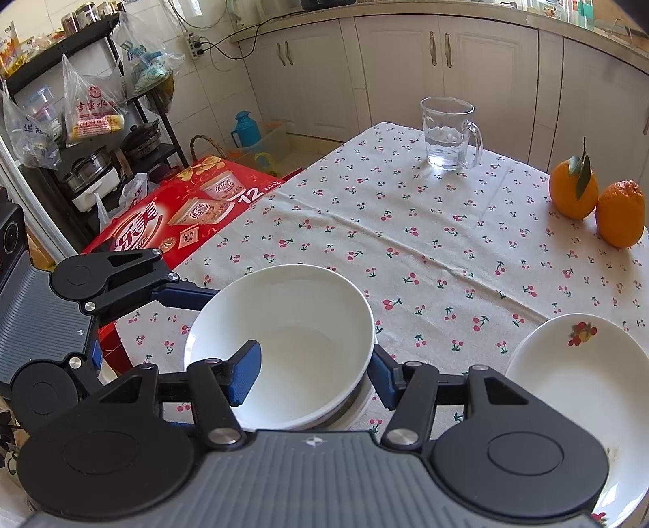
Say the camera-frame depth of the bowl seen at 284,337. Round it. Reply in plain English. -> The camera sees the bowl seen at 284,337 at a depth of 7 inches.
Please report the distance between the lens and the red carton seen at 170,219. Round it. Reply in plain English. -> The depth at the red carton seen at 170,219 is 20 inches.
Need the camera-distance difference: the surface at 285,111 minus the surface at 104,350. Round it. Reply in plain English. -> The distance from the camera to the surface at 285,111 exceeds that to the surface at 104,350 by 48 inches.
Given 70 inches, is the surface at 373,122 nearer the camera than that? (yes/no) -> yes
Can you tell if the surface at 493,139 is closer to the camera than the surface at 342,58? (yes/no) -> yes
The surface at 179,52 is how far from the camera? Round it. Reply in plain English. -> The z-distance from the camera to the surface at 179,52 is 45 inches.
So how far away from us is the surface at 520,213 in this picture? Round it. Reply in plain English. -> Looking through the camera, the surface at 520,213 is about 12 inches away.
